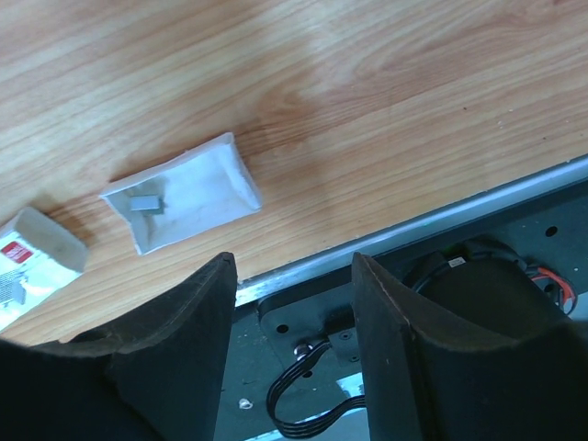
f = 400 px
[request] In the left-right direction, how far is the small white box seen at x=27, y=261 from the fingers? Don't use digits.
[reply] Left by ninety-six millimetres
